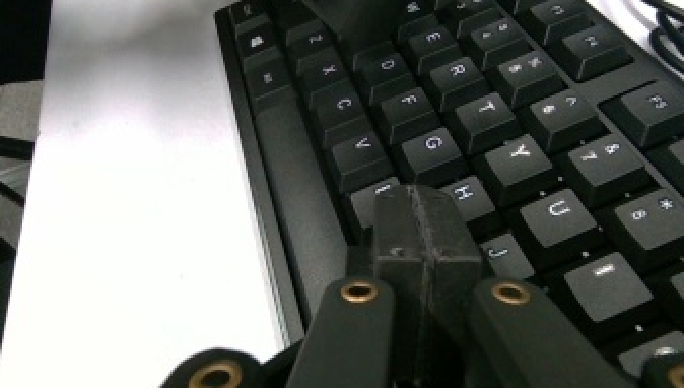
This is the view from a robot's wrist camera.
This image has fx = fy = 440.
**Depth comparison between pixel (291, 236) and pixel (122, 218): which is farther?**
Pixel (122, 218)

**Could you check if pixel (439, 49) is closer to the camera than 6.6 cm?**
No

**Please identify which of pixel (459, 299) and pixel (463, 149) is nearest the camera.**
Pixel (459, 299)

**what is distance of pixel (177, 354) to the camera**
13.1 cm

